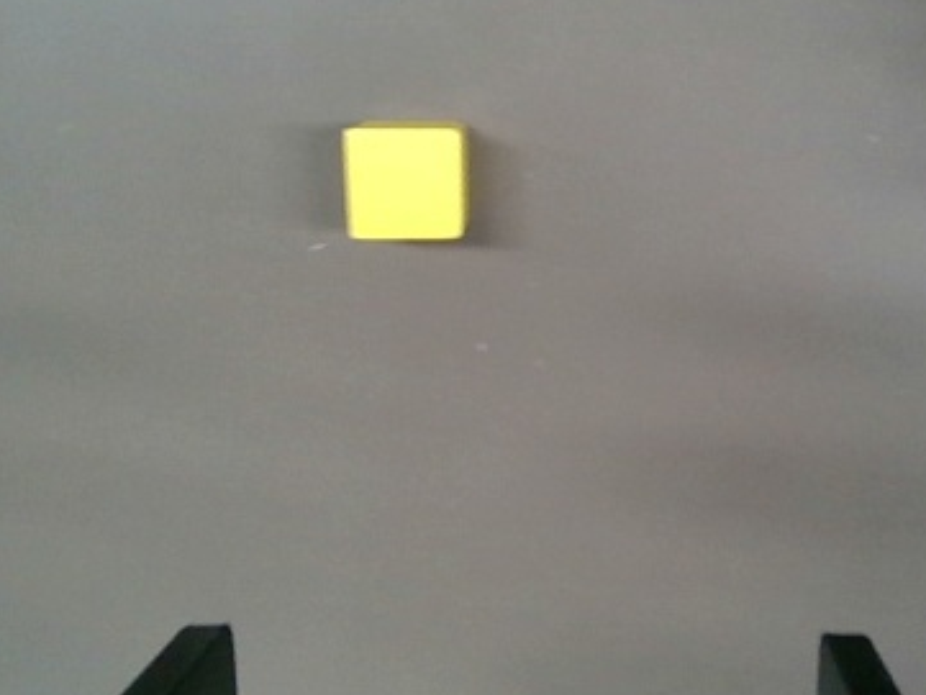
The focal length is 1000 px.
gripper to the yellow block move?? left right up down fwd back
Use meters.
Left: 0.073 m / up: 0.085 m / forward: 0.285 m

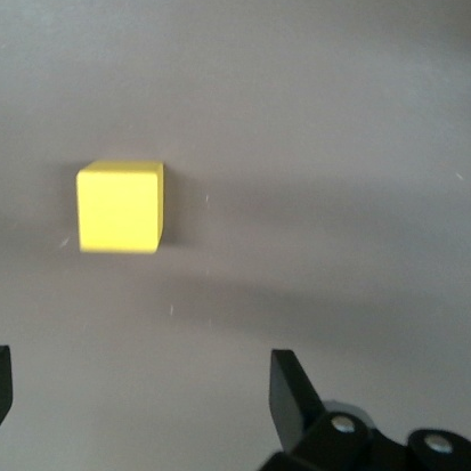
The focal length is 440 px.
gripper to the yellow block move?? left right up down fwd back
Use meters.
Left: 0.021 m / up: 0.052 m / forward: 0.108 m

